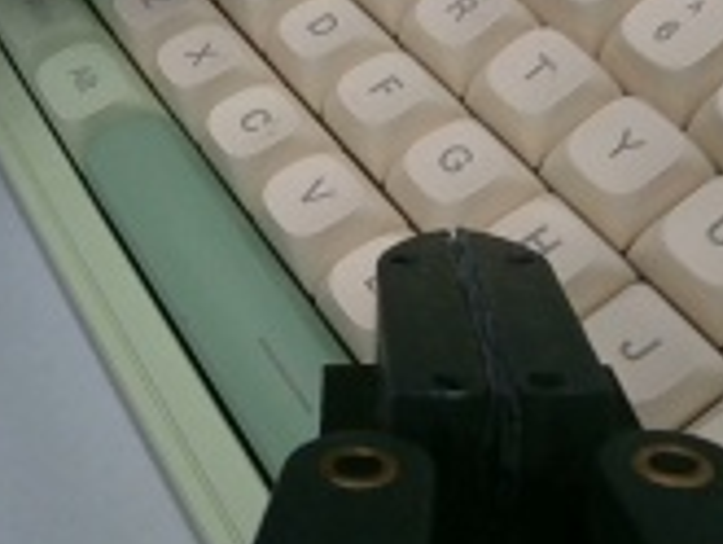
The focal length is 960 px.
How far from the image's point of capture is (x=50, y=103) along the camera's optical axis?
16.7cm

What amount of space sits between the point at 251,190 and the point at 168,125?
0.024 m

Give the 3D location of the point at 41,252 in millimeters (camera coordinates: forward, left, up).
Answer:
(168, 56, 4)

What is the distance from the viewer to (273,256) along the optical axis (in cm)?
14.2

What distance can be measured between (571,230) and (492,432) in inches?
2.38

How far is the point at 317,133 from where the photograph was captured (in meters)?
0.149

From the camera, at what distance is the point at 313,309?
13.6 cm

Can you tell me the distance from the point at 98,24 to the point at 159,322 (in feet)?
0.222

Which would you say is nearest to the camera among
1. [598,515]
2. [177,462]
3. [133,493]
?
[598,515]

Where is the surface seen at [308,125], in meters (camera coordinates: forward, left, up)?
(0.150, 0.008, 0.023)

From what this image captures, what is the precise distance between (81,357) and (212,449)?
0.050m

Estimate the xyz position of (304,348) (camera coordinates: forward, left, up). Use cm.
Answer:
(12.9, 0.8, -1.0)

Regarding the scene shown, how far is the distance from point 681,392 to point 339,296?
4.6cm

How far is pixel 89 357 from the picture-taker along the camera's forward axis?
0.169 m

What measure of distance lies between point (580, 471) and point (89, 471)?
106 millimetres

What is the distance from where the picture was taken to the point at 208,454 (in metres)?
0.130

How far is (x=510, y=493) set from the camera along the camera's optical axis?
0.241 ft

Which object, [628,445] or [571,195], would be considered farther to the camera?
[571,195]

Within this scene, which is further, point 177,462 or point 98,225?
point 98,225

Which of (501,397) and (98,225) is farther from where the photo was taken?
(98,225)

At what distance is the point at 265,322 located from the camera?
13.3cm

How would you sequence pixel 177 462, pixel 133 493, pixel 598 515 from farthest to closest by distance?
pixel 133 493 > pixel 177 462 > pixel 598 515

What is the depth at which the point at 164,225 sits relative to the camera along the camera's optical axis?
146 millimetres
